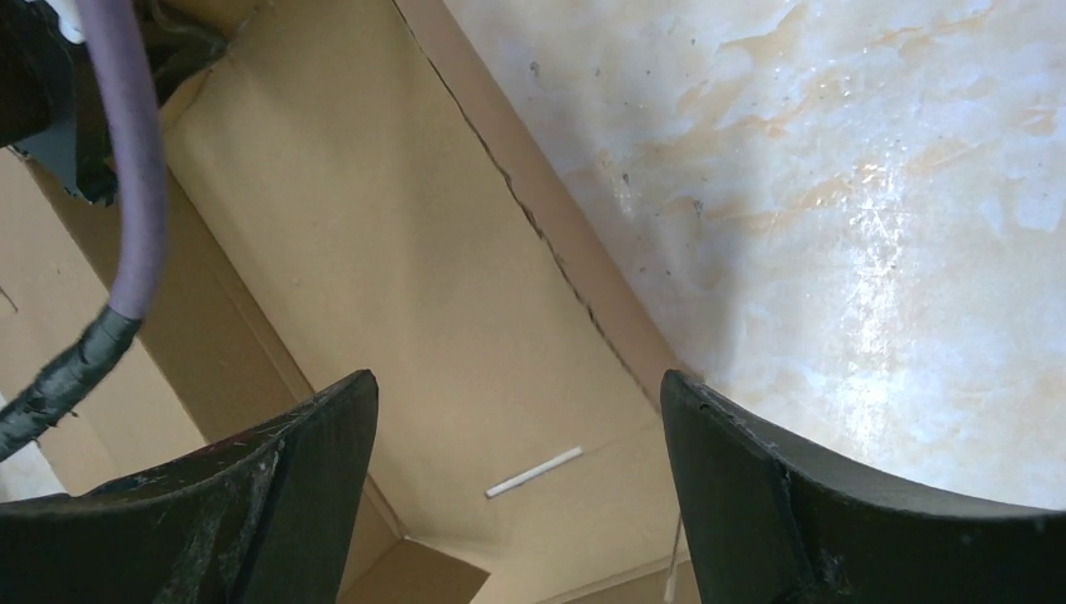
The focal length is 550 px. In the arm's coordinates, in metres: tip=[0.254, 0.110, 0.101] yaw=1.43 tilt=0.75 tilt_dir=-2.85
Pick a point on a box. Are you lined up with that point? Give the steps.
Box: pixel (386, 248)
Going straight down, the gripper lands at: (598, 316)
Gap right in the image ≈ -0.103 m
Gap up in the image ≈ 0.025 m
Image right, in the arm's axes = (cos(yaw), sin(yaw)) = (cos(1.43), sin(1.43)) = (0.140, 0.990)
Image up, in the arm's axes = (-sin(yaw), cos(yaw)) = (-0.990, 0.140)
Move = gap right × image right + gap up × image up = -0.103 × (0.140, 0.990) + 0.025 × (-0.990, 0.140) = (-0.039, -0.098) m
New position = tip + move = (0.254, 0.110) + (-0.039, -0.098) = (0.215, 0.012) m
Distance to move = √((-0.039)² + (-0.098)²) = 0.105 m
Lined up (within 0.02 m)? 0.105 ≥ 0.02, so no
